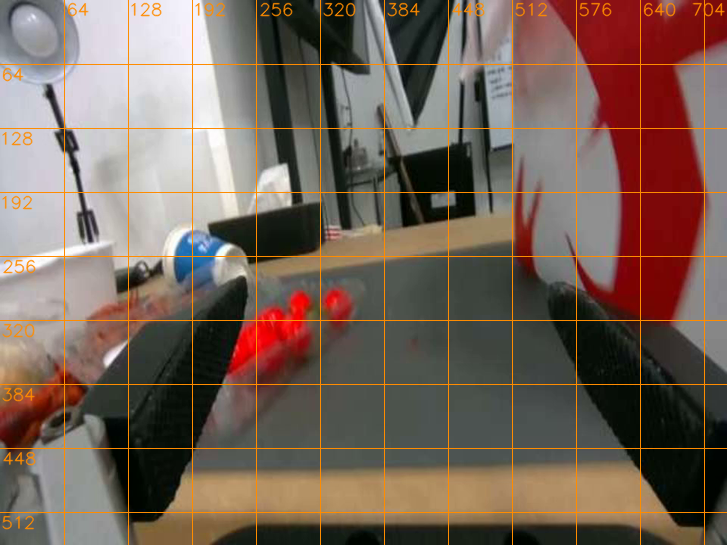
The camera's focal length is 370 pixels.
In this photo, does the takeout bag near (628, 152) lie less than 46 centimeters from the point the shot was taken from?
Yes

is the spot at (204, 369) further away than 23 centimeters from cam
No

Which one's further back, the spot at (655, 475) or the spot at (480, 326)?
The spot at (480, 326)

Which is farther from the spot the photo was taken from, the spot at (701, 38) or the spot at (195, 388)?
The spot at (701, 38)

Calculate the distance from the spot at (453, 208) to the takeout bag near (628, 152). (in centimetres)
249.2 centimeters

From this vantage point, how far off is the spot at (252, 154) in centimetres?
99.6 centimeters

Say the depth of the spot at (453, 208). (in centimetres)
262.8 centimeters

